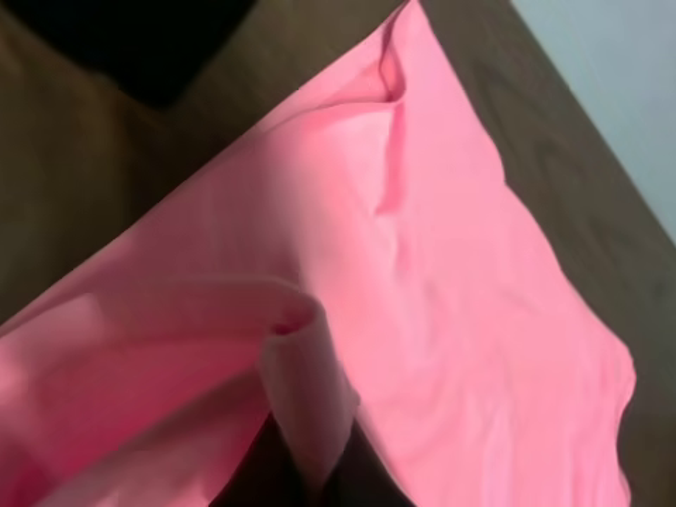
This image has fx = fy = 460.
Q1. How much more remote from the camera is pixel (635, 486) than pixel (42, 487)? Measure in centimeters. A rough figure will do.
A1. 28 cm

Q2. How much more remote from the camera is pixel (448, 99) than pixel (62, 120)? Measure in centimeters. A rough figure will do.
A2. 15 cm

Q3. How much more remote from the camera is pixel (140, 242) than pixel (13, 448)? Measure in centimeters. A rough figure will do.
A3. 4 cm

